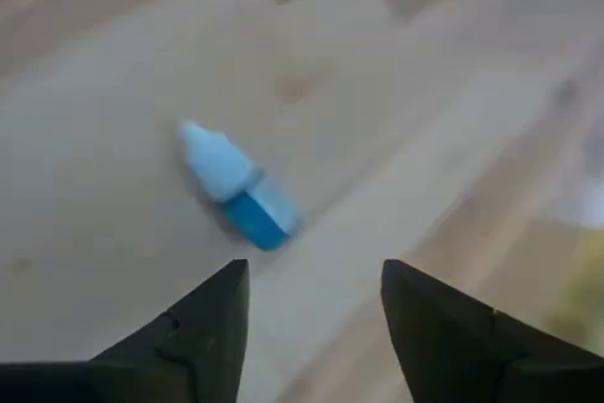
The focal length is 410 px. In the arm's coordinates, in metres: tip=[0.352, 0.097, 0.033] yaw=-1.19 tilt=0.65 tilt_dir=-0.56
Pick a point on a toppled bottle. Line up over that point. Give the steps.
Toppled bottle: at (239, 200)
Going straight down, the gripper lands at: (239, 256)
Gap right in the picture: about -0.006 m
Gap up in the picture: about 0.020 m
Picture right, in the arm's axes = (cos(yaw), sin(yaw)) = (cos(-1.19), sin(-1.19)) = (0.372, -0.928)
Picture up, in the arm's axes = (-sin(yaw), cos(yaw)) = (0.928, 0.372)
Move = gap right * picture right + gap up * picture up = -0.006 * (0.372, -0.928) + 0.020 * (0.928, 0.372) = (0.016, 0.013) m
Target = tip + move = (0.352, 0.097) + (0.016, 0.013) = (0.368, 0.110) m
Distance to move = sqrt(0.016^2 + 0.013^2) = 0.021 m
Lined up to begin with (within 0.02 m)? 0.021 >= 0.02, so no
